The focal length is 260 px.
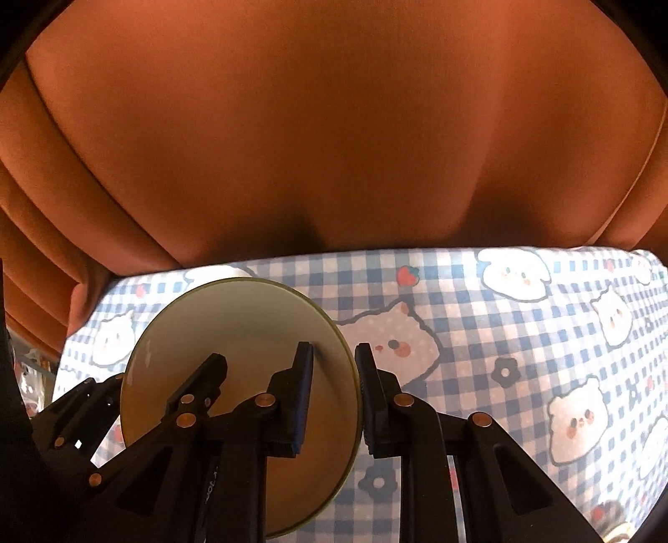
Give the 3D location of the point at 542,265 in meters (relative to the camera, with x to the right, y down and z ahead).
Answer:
(0.250, -0.025, 0.230)

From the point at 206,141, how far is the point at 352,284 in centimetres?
18.7

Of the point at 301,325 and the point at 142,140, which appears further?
the point at 142,140

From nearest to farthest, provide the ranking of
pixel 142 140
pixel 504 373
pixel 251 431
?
1. pixel 251 431
2. pixel 142 140
3. pixel 504 373

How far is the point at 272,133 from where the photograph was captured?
0.16 m

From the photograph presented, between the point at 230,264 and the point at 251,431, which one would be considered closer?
the point at 251,431

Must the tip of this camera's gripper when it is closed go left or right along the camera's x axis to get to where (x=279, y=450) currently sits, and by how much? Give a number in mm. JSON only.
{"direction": "left", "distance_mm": 17}

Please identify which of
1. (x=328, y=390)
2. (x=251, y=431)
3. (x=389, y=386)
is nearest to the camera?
(x=251, y=431)

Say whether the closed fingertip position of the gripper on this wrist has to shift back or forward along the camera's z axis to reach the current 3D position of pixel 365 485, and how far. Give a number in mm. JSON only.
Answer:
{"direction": "forward", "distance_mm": 22}

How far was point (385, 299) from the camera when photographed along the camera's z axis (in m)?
0.24

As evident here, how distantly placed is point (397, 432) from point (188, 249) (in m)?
0.29

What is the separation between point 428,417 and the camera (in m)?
0.07

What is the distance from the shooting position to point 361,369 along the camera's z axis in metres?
0.10

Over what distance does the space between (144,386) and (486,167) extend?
294 millimetres

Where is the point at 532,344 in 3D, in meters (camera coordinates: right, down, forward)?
(0.197, 0.057, 0.191)

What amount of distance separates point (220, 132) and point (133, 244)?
7.47 inches

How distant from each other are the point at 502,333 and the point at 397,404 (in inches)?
7.56

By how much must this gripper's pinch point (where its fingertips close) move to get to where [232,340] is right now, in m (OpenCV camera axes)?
(-0.057, -0.006, 0.006)

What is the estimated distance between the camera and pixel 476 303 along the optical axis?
0.23 meters

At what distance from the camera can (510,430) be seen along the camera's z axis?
153 millimetres

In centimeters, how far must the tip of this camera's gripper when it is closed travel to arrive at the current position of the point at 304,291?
13.4

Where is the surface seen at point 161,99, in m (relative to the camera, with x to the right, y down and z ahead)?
(-0.123, -0.135, 0.117)

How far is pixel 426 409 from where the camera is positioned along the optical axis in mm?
72

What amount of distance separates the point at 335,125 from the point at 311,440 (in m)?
0.20

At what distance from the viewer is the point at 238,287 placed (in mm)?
127

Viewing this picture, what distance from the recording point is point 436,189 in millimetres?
204

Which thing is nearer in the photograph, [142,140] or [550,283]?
[142,140]
